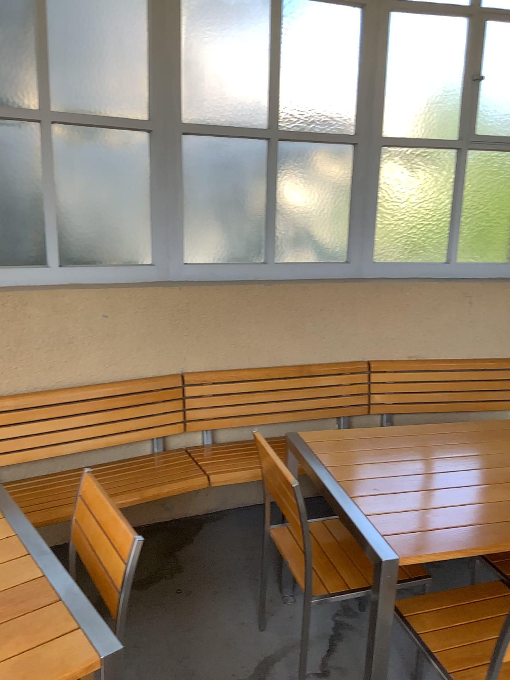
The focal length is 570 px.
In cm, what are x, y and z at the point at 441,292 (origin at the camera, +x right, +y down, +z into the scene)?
(108, -23, 326)

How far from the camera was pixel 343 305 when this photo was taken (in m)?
3.16

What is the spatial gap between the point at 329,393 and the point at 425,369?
60 centimetres

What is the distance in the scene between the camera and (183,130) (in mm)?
2834

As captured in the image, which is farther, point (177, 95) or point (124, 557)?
point (177, 95)

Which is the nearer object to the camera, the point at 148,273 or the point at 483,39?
the point at 148,273

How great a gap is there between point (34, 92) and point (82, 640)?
2.24 meters

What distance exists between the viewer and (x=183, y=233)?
295 cm

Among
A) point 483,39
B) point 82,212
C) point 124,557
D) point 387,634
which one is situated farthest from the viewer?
point 483,39

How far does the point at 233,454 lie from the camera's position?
288 centimetres

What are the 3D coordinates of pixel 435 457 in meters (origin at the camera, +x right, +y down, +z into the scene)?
(0.69, 0.47, 2.16)

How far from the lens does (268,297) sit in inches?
119

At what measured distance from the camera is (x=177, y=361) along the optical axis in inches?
115

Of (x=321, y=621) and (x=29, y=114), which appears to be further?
(x=29, y=114)

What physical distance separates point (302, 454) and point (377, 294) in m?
1.33

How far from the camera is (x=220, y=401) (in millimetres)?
2963

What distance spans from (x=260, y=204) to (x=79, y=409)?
1417 mm

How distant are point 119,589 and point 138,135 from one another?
212 cm

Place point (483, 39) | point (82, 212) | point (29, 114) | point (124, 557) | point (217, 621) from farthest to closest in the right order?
point (483, 39), point (82, 212), point (29, 114), point (217, 621), point (124, 557)

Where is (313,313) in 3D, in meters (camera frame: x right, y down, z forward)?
(0.33, -0.11, 3.13)

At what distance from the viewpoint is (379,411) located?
3246 mm

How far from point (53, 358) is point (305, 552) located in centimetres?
146

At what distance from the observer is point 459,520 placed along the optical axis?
1715 millimetres
